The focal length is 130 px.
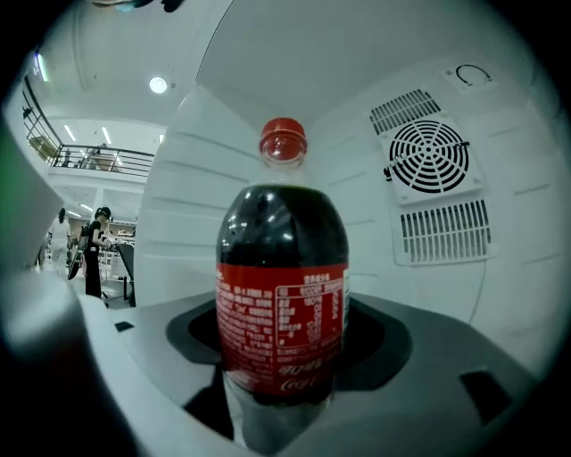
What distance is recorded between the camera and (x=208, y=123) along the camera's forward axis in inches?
5.19

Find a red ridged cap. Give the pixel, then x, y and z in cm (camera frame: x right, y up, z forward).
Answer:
[283,141], at (-0.2, 5.7, 8.3)

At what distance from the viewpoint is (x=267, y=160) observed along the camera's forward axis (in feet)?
0.28

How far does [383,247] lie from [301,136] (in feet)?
0.45

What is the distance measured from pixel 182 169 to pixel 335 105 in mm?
241

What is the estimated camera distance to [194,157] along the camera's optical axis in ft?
0.40

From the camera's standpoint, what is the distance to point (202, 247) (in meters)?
0.12

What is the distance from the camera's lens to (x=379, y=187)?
0.435 feet

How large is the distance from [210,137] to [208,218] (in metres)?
0.10

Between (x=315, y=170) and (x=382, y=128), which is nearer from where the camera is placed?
(x=382, y=128)

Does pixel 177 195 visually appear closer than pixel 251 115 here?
Yes

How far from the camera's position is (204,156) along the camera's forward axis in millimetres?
129

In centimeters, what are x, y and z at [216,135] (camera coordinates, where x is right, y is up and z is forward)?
(-8.7, 11.2, 13.9)

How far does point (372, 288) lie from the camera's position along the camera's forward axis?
0.13 metres

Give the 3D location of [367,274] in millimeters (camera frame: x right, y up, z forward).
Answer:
(94, -58, 138)

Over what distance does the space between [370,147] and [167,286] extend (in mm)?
267

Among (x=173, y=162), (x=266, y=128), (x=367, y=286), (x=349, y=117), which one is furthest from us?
(x=349, y=117)

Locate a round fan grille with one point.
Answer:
[429, 159]

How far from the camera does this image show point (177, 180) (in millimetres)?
110
